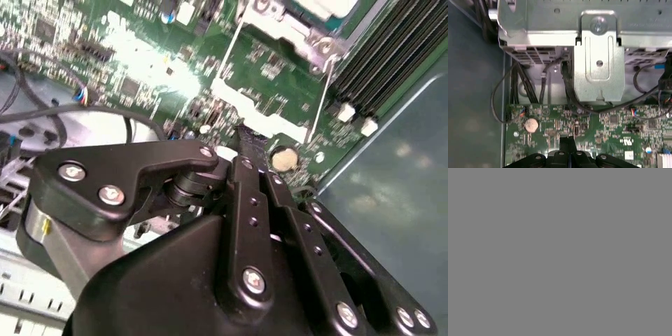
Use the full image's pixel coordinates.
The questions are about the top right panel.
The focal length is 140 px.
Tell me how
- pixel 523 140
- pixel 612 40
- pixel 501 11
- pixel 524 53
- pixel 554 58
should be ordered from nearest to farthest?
pixel 501 11 < pixel 612 40 < pixel 524 53 < pixel 554 58 < pixel 523 140

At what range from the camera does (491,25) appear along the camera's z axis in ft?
0.424

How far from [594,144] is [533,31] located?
0.176 metres

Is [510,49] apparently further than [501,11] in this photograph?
Yes

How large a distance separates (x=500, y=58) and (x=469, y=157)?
0.123 meters

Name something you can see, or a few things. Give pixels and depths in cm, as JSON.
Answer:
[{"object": "silver drive cage", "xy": [599, 60], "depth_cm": 13.1}]

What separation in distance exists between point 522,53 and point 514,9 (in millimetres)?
65

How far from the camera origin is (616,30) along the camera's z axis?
5.30 inches

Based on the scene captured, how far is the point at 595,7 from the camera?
0.442 ft

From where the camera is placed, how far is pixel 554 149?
0.676 ft

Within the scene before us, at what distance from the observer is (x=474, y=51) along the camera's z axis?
138mm

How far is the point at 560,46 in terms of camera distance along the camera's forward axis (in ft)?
0.451

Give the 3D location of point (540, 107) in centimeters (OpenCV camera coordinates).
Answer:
(-2.9, 3.3, 21.0)

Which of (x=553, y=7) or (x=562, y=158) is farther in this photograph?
(x=553, y=7)

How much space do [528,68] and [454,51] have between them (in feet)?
0.406

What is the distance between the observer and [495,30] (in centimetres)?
13.7

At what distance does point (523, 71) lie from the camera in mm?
217

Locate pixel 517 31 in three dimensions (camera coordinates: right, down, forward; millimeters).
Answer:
(-32, -42, 107)
